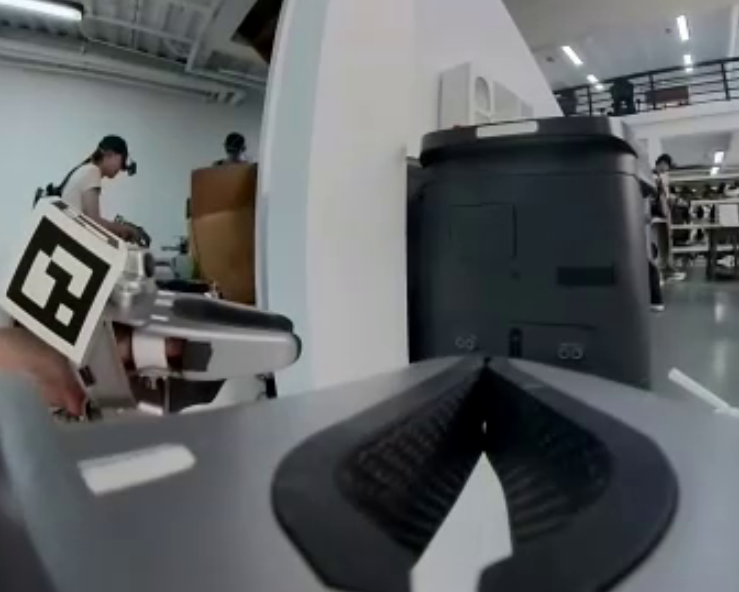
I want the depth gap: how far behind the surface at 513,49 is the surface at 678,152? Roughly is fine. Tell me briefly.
Just about 1.2m.
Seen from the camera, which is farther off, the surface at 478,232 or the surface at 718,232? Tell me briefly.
Farther: the surface at 718,232
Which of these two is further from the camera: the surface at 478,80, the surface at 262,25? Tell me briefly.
Probably the surface at 262,25.
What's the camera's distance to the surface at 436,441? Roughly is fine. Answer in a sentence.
I'd say 0.1m.
